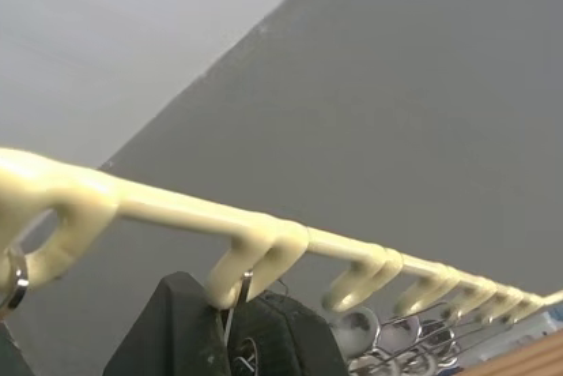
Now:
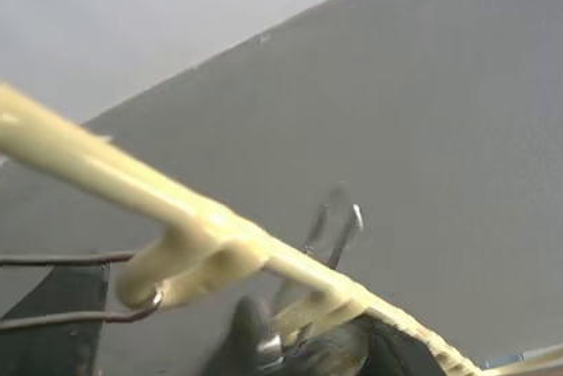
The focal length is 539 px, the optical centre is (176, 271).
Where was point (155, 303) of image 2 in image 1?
moved
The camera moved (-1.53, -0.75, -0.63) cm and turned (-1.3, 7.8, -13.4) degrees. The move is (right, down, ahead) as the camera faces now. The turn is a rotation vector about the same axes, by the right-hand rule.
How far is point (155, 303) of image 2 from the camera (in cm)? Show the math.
Same point in image 1: it moved, so can't triangulate
Depth ≈ 7.4 cm
